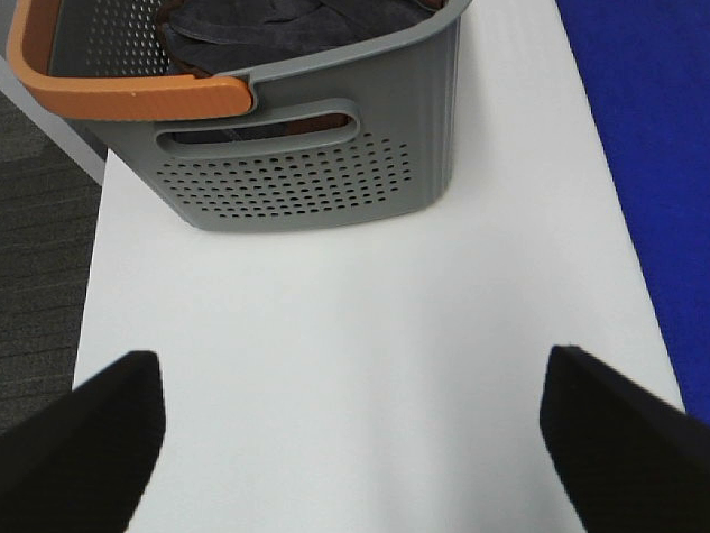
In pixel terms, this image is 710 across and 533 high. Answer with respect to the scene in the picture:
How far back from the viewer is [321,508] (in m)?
0.363

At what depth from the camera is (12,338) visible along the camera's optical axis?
1218 millimetres

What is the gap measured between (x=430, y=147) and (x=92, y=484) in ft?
1.002

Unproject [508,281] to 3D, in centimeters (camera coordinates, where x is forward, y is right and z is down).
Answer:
(40.6, 11.2, 1.0)

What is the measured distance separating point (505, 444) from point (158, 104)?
0.291 m

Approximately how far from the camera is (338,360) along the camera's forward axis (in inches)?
15.80

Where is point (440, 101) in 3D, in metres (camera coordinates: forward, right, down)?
(0.322, 0.050, -0.097)

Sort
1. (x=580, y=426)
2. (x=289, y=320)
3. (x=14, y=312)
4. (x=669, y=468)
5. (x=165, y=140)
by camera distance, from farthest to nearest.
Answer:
(x=14, y=312)
(x=289, y=320)
(x=165, y=140)
(x=580, y=426)
(x=669, y=468)

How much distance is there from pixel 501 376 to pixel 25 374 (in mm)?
1134

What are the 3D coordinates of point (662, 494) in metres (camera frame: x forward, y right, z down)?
(0.082, 0.044, 0.033)

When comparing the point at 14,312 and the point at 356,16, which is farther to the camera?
the point at 14,312

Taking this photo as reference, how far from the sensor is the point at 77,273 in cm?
125.5

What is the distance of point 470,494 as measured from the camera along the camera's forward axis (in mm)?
353

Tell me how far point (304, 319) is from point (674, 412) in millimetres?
339

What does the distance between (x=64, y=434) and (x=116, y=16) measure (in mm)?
415

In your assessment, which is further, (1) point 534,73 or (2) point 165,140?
(1) point 534,73

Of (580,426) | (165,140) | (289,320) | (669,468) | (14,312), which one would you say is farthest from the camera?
(14,312)

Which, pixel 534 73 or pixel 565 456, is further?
pixel 534 73

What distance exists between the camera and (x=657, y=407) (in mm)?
92

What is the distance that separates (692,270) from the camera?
38.8 cm

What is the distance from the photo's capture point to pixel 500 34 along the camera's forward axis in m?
0.500

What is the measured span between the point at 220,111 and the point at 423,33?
0.370 ft

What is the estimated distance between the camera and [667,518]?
3.18 inches
